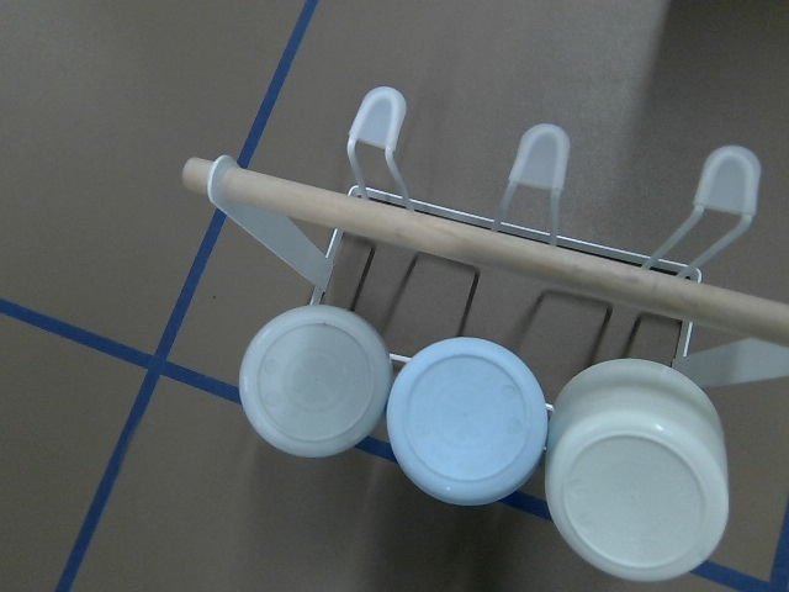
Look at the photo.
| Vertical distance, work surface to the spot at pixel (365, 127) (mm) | 155 |
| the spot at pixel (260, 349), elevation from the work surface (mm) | 162 |
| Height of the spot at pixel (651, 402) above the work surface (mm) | 155 |
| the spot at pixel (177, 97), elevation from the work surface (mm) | 0 |
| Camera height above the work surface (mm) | 368 |
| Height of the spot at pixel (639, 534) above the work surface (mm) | 161 |
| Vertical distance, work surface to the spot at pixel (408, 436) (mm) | 160 |
